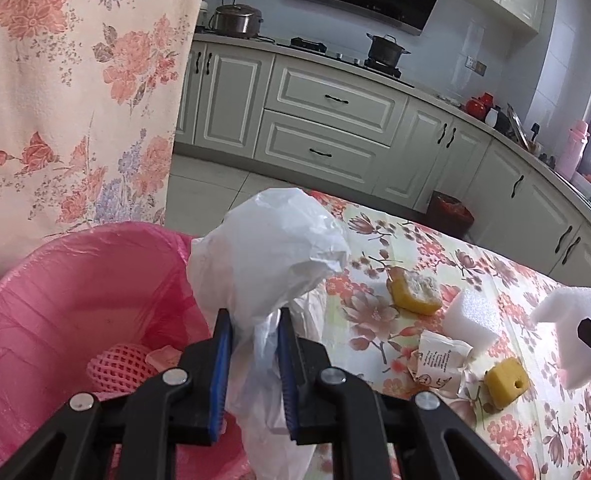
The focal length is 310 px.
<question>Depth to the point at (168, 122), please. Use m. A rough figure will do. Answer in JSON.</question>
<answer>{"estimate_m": 0.5}</answer>
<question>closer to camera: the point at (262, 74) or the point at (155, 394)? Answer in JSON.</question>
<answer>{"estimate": "point at (155, 394)"}</answer>
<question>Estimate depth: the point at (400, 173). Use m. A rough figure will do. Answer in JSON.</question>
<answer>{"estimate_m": 1.7}</answer>
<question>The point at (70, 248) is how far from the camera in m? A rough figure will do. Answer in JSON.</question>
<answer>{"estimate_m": 0.2}</answer>
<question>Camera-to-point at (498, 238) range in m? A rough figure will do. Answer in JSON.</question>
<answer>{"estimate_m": 1.3}</answer>
